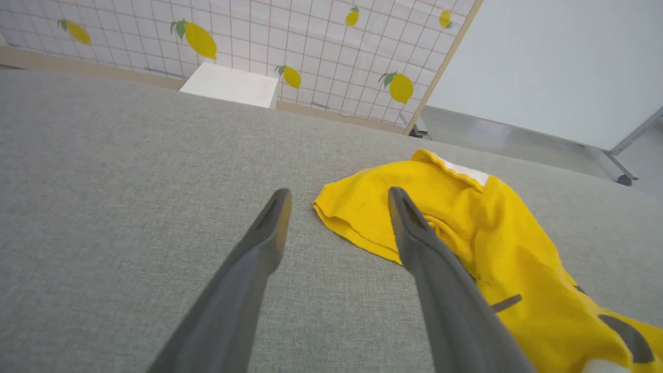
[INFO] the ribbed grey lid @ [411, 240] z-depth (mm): Ribbed grey lid not found
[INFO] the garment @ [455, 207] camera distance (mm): 202
